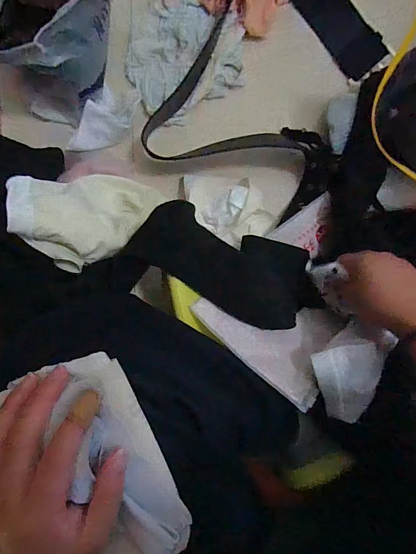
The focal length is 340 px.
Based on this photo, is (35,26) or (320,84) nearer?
(35,26)

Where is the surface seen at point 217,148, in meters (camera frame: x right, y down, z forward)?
(0.013, -0.179, 0.489)

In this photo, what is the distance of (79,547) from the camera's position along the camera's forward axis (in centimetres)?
19.0

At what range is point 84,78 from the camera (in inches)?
16.12

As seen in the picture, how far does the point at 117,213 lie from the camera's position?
1.426 feet

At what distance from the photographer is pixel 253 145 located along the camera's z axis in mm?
489

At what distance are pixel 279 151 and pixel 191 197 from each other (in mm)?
145

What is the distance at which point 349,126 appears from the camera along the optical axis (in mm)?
436

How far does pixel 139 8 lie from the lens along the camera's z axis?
475 millimetres

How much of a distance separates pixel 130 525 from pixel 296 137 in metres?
0.472

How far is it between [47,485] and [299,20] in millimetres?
604

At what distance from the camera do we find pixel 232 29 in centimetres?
45.7

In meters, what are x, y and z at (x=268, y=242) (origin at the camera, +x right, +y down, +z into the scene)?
(0.075, -0.042, 0.432)

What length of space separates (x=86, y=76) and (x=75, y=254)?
0.214 metres

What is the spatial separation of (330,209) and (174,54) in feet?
0.953

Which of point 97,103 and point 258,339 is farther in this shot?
point 97,103

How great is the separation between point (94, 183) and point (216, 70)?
219 millimetres

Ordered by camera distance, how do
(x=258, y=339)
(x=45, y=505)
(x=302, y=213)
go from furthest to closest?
(x=302, y=213)
(x=258, y=339)
(x=45, y=505)

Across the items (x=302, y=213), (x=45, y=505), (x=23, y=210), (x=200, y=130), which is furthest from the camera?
(x=200, y=130)

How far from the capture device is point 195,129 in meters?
0.477

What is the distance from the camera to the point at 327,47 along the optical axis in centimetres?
49.1

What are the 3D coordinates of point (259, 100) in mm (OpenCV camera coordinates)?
(69, -239, 482)

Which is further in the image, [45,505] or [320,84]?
[320,84]
